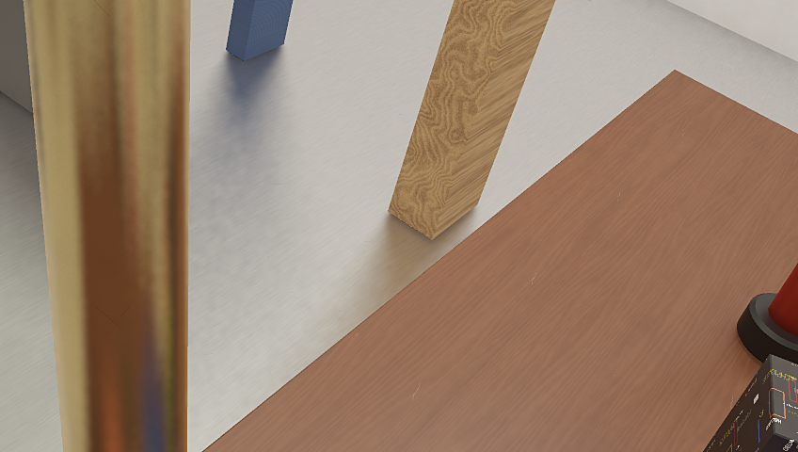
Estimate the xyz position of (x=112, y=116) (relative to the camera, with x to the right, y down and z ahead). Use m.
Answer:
(-0.091, -0.035, 0.320)

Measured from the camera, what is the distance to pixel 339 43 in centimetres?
258.3

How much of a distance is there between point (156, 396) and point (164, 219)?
3.22 inches

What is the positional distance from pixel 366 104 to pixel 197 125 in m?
0.435

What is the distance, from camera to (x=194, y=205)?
1933mm

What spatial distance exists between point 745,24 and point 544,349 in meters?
2.744

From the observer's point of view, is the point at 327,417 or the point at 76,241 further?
the point at 327,417

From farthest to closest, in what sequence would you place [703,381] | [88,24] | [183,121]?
[703,381] > [183,121] > [88,24]

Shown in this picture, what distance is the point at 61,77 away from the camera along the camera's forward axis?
1.030 ft

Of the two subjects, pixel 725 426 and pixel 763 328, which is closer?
pixel 725 426

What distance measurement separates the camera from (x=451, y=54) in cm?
183.0

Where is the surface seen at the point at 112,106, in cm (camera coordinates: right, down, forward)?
(-9.1, -3.8, 31.8)

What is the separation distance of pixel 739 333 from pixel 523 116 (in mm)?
1614

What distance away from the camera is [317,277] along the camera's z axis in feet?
6.111

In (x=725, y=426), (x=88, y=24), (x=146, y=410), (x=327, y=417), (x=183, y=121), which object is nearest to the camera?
(x=88, y=24)

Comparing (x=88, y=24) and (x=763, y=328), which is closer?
(x=88, y=24)

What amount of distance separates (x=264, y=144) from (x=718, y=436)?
160.4 cm

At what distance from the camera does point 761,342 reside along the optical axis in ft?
3.079

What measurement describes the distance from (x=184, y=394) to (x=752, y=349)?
0.681m

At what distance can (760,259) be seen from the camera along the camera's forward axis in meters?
1.088

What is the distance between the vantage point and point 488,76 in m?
1.804

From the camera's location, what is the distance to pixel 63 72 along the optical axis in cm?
31.3

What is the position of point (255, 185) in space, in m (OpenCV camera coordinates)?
(-0.291, -0.083, 2.032)
